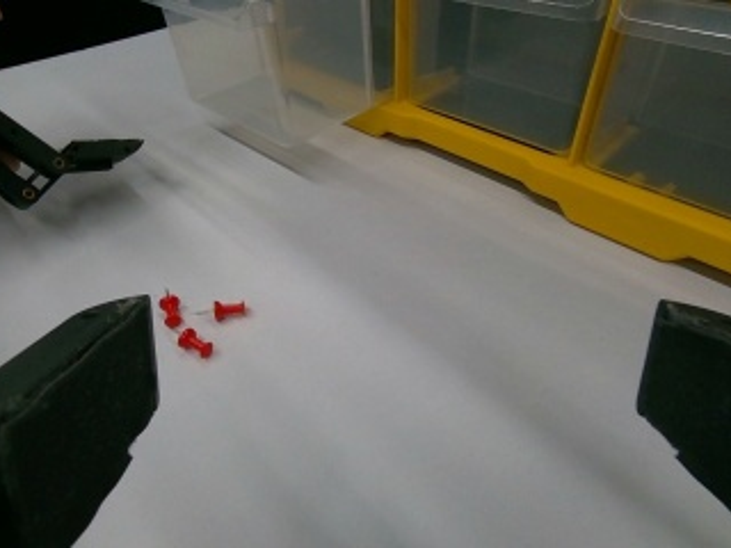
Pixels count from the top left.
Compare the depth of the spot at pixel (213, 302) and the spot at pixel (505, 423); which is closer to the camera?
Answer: Pretty sure it's the spot at pixel (505, 423).
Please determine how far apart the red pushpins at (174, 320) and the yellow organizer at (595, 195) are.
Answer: I get 20.5 cm.
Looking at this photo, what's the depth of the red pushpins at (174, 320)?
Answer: The depth is 21.5 cm.
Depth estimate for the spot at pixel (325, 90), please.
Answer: Roughly 28.6 cm.
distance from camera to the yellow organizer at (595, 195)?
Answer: I'd estimate 24.3 cm.
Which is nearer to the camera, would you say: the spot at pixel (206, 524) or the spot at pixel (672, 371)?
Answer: I'd say the spot at pixel (672, 371).
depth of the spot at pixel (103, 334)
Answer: The depth is 7.0 cm.
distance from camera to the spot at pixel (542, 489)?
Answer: It's 15.8 cm away.
